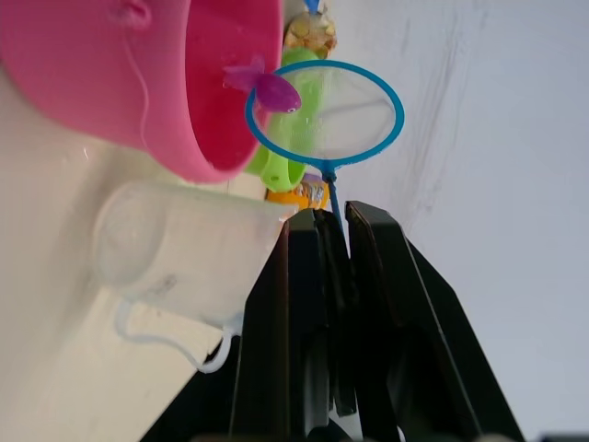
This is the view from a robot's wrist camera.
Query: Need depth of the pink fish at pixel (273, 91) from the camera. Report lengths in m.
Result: 0.177 m.
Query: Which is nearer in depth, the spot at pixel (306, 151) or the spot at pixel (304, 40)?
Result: The spot at pixel (306, 151).
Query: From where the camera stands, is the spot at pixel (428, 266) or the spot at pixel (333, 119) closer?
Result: The spot at pixel (428, 266).
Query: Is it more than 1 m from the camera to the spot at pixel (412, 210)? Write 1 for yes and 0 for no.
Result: 0
